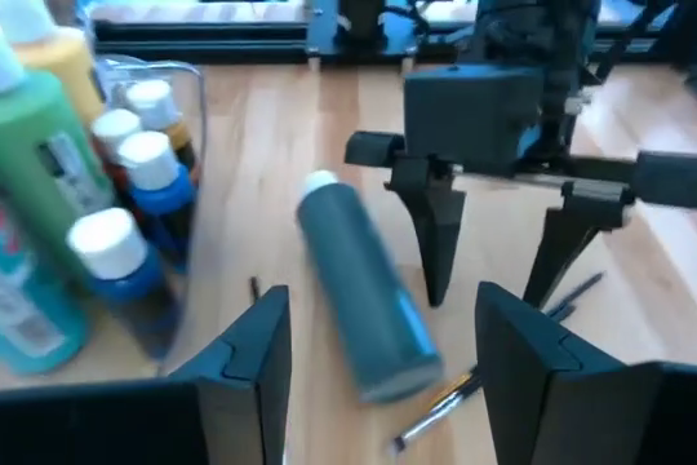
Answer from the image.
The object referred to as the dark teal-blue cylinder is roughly 15.3 cm long.
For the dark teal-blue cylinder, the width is 4.2 cm.
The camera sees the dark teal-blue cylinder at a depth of 20.8 cm.
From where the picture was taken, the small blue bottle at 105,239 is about 18.3 cm away.
